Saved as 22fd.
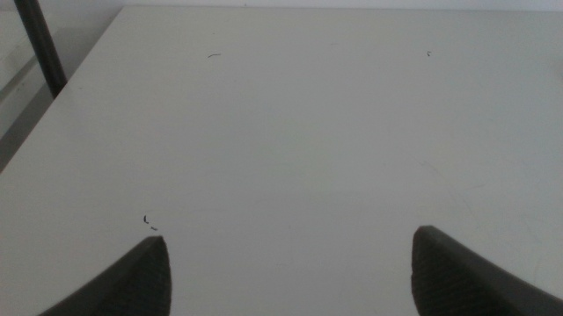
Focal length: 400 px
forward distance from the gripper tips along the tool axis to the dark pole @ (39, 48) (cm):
29
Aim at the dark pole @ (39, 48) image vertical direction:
up
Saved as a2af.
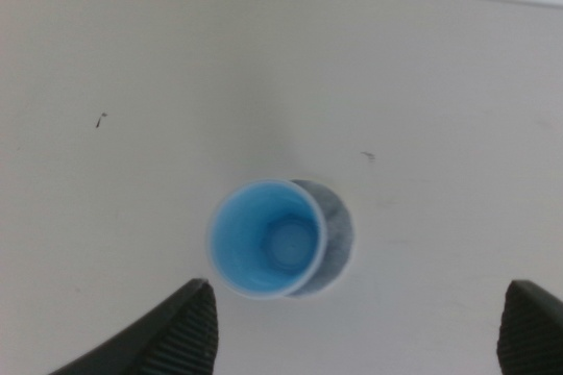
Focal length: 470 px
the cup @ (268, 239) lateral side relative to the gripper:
left
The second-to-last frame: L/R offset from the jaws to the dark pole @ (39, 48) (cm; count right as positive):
-23
